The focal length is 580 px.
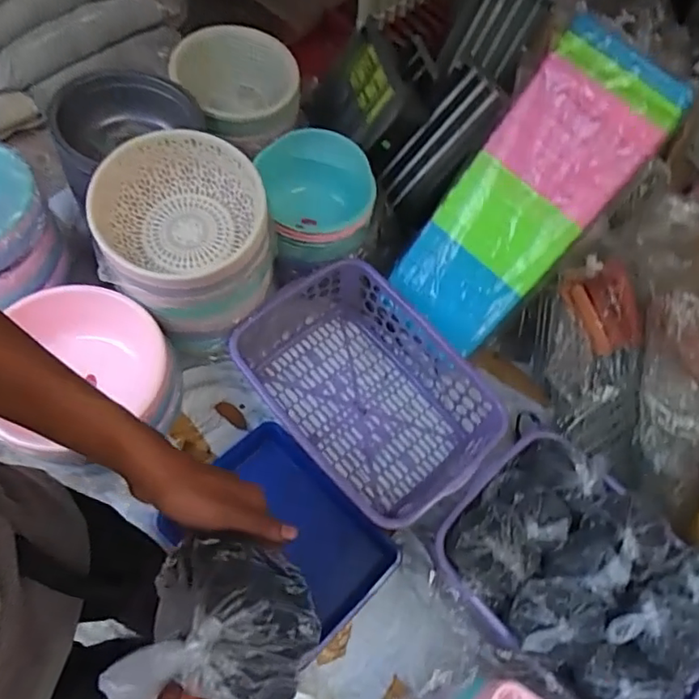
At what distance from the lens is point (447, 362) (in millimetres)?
1070

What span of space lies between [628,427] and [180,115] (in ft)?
3.191

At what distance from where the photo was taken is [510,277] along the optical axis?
100.2 cm

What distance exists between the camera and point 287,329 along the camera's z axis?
3.737ft

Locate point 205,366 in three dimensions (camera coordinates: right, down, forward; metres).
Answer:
(-0.267, 0.033, 1.076)

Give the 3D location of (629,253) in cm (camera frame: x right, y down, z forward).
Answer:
(46.8, -15.9, 96.3)

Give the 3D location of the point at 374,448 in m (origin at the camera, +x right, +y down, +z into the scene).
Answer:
(0.046, 0.187, 1.069)

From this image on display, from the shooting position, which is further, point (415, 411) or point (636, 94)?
point (415, 411)

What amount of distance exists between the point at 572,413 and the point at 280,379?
1.743 feet

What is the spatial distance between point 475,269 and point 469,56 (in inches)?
15.62

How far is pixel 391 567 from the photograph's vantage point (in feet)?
3.070

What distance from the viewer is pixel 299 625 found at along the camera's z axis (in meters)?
0.419

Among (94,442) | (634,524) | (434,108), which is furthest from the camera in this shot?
(434,108)

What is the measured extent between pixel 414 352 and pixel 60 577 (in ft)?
2.474

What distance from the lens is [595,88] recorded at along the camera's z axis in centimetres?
87.4

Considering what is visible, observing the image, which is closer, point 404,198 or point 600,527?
point 600,527

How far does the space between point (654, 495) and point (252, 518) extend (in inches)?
33.01

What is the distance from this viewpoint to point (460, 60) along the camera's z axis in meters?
1.095

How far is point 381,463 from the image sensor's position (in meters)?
1.061

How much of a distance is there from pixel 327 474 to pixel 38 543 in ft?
1.755

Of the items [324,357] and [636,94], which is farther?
[324,357]

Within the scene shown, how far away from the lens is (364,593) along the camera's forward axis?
923mm

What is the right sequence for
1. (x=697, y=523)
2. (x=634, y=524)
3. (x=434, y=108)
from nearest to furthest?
(x=634, y=524), (x=697, y=523), (x=434, y=108)
